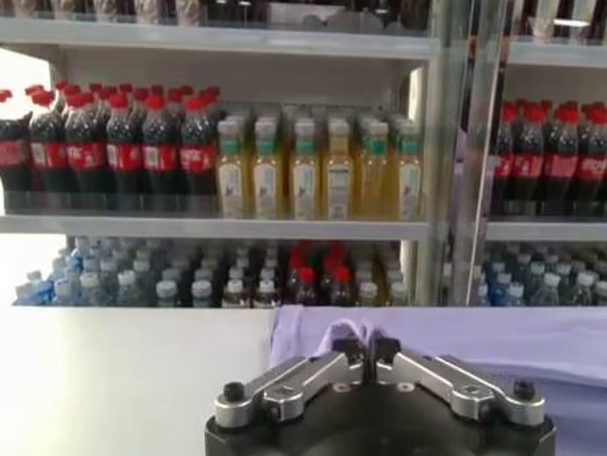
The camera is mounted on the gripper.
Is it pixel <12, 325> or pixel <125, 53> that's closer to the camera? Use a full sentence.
When pixel <12, 325> and pixel <125, 53> are compared by distance to the camera, the closer is pixel <12, 325>.
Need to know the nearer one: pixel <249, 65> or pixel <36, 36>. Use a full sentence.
When pixel <249, 65> and pixel <36, 36> are compared by distance to the camera, the closer is pixel <36, 36>.
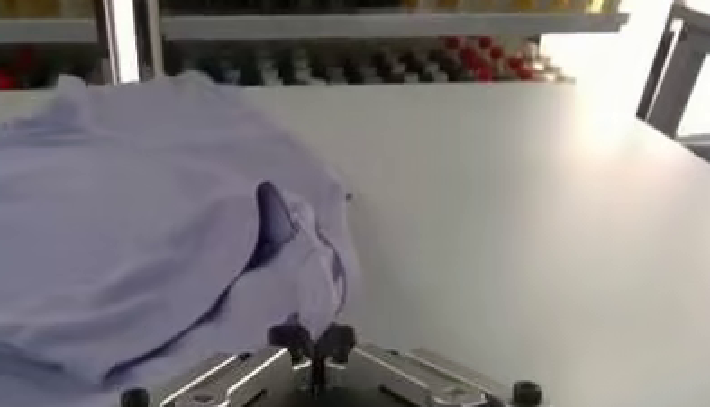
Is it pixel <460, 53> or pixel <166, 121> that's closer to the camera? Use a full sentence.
When pixel <460, 53> and pixel <166, 121> are compared by distance to the camera, the closer is pixel <166, 121>.
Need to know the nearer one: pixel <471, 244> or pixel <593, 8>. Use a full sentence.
When pixel <471, 244> and pixel <593, 8> are compared by distance to the camera, the closer is pixel <471, 244>.
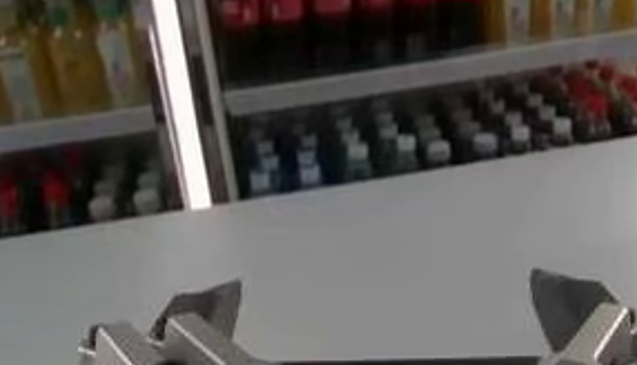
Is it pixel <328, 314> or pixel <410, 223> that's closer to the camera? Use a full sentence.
When pixel <328, 314> and pixel <410, 223> are compared by distance to the camera, the closer is pixel <328, 314>.
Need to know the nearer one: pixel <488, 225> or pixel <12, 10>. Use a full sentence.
When pixel <488, 225> and pixel <12, 10> are compared by distance to the camera, the closer is pixel <488, 225>.
